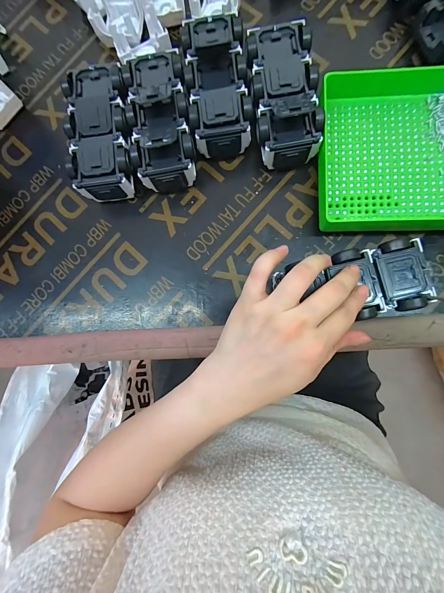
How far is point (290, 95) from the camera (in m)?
0.242
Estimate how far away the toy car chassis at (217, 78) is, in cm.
28.2
